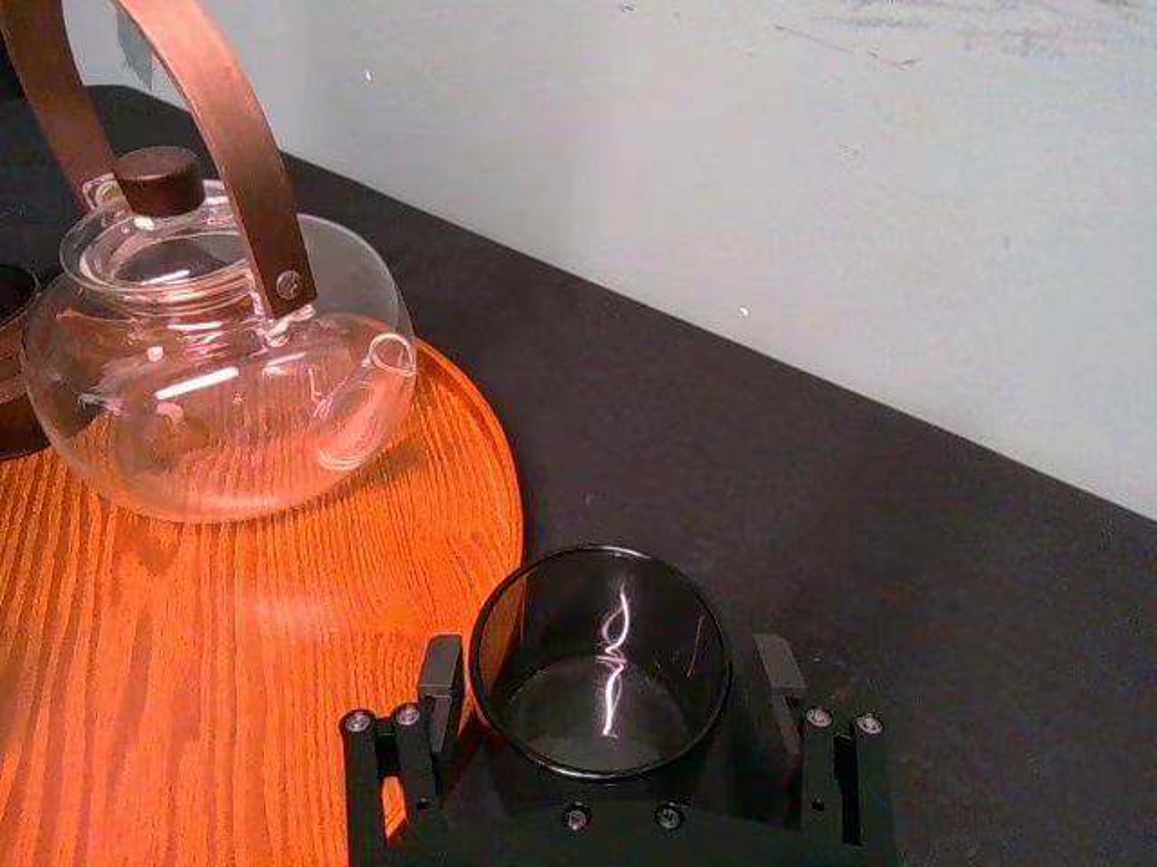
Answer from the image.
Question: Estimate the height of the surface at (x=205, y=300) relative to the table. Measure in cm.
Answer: 9.2 cm.

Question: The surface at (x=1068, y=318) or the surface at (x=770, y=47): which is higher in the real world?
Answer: The surface at (x=770, y=47).

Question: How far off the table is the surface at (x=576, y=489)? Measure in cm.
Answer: 0.0 cm.

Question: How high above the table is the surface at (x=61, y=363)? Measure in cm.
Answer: 7.1 cm.

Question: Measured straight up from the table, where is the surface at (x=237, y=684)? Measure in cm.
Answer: 0.0 cm.

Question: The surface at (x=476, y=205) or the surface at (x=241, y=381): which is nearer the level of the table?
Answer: The surface at (x=476, y=205).

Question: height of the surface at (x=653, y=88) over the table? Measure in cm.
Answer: 11.1 cm.

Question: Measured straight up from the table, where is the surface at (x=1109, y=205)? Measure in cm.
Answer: 10.9 cm.

